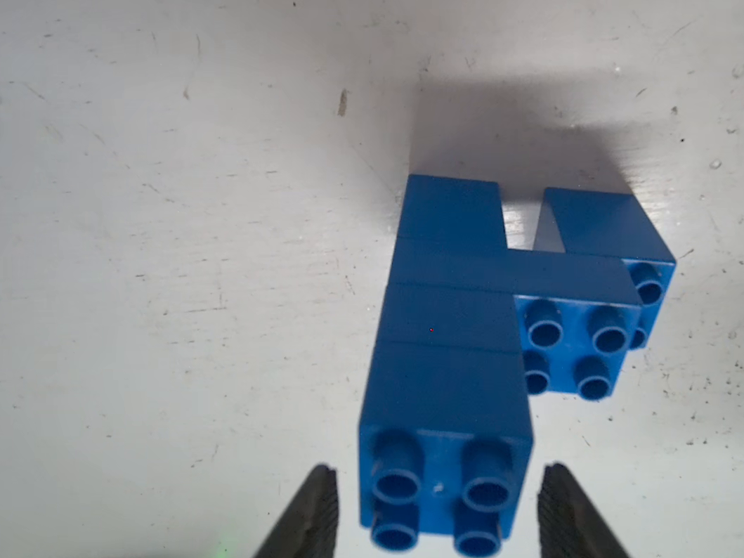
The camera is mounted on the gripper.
The physical width of the blue square lego brick at pixel (446, 423) comes out to 0.030 metres.
The depth of the blue square lego brick at pixel (446, 423) is 0.085 metres.
